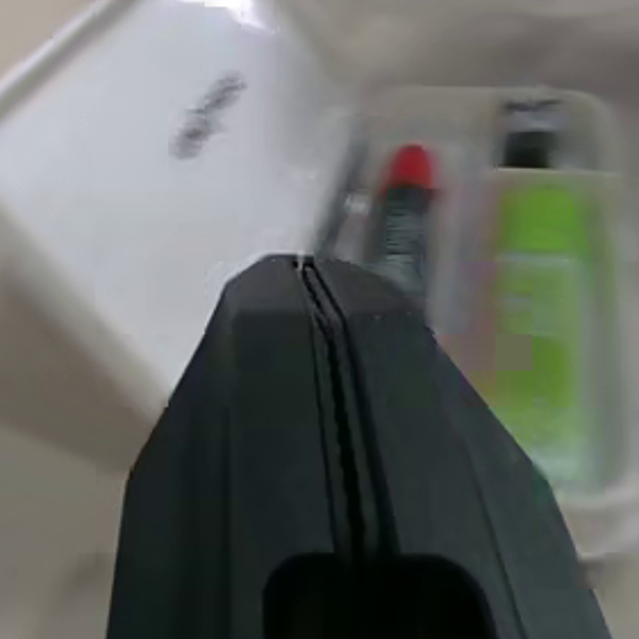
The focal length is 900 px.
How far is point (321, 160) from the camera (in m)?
0.276
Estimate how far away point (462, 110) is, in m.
0.328
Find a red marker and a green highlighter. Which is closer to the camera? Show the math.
Red marker: pixel (394, 249), depth ≈ 23.3 cm
Green highlighter: pixel (537, 385), depth ≈ 19.5 cm
Comparison: 19.5 < 23.3
Closer: green highlighter
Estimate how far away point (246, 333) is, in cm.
7.3
